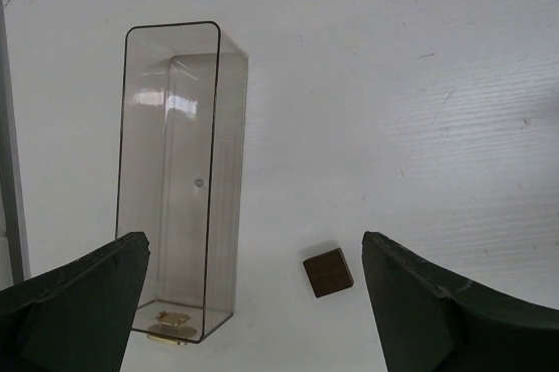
### The dark brown cube — depth? Say it as you would aloud.
thirty centimetres

### How wide is the dark brown cube where the fingers would close on it? Say it as you would aloud.
three centimetres

